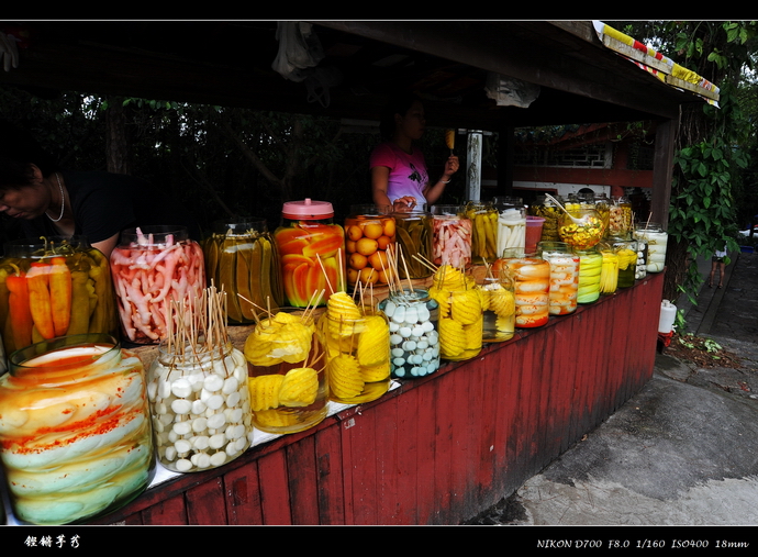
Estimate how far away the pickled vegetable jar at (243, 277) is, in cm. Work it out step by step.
Opposite edges: (243, 218), (243, 323)
Actual size ≈ 33.4 cm
Size in pixels = 323 − 218 = 105 px
Focal length ≈ 480 px
Distance from the camera = focal length × actual size ÷ size in pixels = 480 × 33.4 ÷ 105 = 152.7 cm
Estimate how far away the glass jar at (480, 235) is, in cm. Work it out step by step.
Opposite edges: (479, 201), (479, 262)
Actual size ≈ 31.6 cm
Size in pixels = 262 − 201 = 61 px
Distance from the camera = focal length × actual size ÷ size in pixels = 480 × 31.6 ÷ 61 = 248.7 cm
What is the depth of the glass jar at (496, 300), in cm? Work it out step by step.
Opposite edges: (484, 257), (492, 342)
Actual size ≈ 37.5 cm
Size in pixels = √((492 − 484)² + (342 − 257)²) = 85 px
Distance from the camera = focal length × actual size ÷ size in pixels = 480 × 37.5 ÷ 85 = 211.8 cm
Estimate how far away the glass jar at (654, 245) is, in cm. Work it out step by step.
Opposite edges: (646, 224), (663, 270)
Actual size ≈ 37.9 cm
Size in pixels = √((663 − 646)² + (270 − 224)²) = 49 px
Distance from the camera = focal length × actual size ÷ size in pixels = 480 × 37.9 ÷ 49 = 371.3 cm
